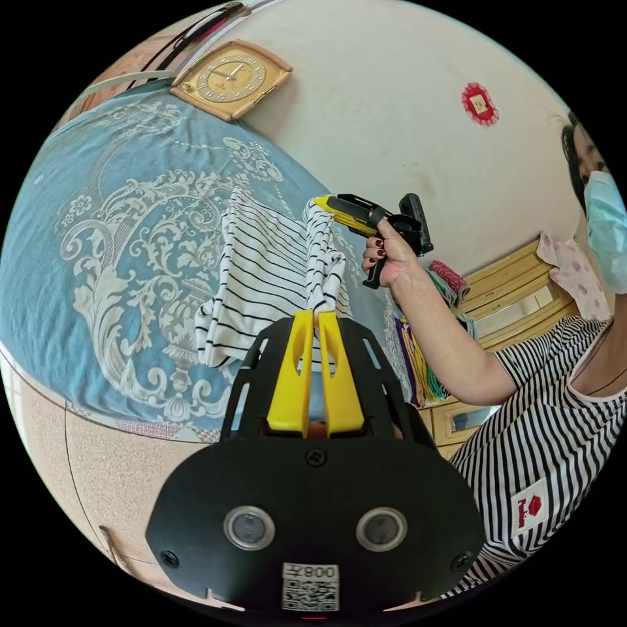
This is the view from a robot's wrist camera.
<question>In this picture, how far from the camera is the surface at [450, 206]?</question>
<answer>That's 103.7 cm.</answer>
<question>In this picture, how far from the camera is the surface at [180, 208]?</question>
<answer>That's 24.7 cm.</answer>
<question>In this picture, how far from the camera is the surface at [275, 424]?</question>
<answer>That's 6.1 cm.</answer>
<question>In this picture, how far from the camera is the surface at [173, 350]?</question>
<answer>That's 17.8 cm.</answer>
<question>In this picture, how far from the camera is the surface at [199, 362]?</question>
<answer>That's 20.0 cm.</answer>
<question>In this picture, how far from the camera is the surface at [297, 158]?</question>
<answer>That's 79.7 cm.</answer>
